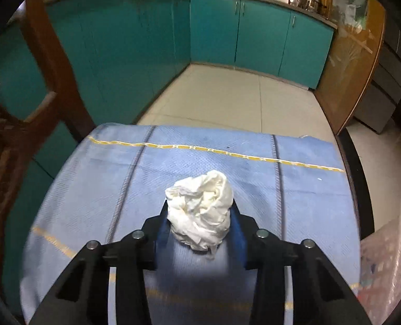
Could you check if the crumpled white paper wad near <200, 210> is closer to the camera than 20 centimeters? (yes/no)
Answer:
Yes
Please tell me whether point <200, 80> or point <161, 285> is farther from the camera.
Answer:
Point <200, 80>
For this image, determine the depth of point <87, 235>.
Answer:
12.6 centimeters
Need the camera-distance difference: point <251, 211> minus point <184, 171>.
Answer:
-2.9 centimeters
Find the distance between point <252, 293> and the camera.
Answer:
9.5 centimeters
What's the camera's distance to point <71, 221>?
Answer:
13.1 centimeters
